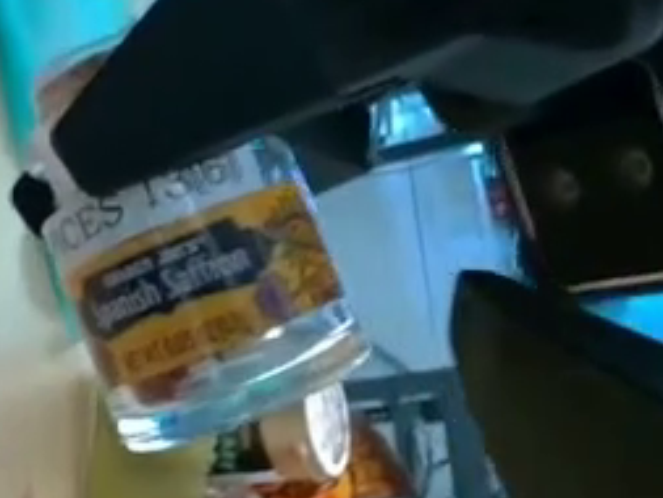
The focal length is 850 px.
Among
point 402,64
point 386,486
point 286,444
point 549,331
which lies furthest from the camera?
point 386,486

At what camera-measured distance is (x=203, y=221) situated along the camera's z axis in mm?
121

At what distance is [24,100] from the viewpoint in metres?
0.403

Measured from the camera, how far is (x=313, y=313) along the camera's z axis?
124 millimetres

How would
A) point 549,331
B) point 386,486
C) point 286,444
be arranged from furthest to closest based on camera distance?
point 386,486 > point 286,444 > point 549,331

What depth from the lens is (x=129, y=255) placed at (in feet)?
0.396

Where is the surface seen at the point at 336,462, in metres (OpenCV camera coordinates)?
(0.000, 0.101, 0.428)

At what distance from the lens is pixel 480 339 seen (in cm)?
11.7

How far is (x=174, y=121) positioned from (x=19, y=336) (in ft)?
0.992

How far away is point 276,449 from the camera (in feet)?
1.345

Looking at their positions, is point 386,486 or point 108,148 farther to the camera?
point 386,486

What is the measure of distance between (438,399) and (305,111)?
11.082 feet

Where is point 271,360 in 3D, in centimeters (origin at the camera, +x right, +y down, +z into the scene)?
(-0.9, 1.5, 12.3)

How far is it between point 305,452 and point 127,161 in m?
0.313

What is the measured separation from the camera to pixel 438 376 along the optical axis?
344.4cm

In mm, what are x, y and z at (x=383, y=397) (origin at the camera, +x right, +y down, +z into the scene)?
(185, 570, 3513)

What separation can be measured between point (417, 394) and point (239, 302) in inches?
133.91

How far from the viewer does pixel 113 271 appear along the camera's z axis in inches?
4.79

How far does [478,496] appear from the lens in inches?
120.41

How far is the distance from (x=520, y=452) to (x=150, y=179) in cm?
5.7

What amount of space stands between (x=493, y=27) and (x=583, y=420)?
5.6 cm

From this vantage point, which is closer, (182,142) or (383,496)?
(182,142)
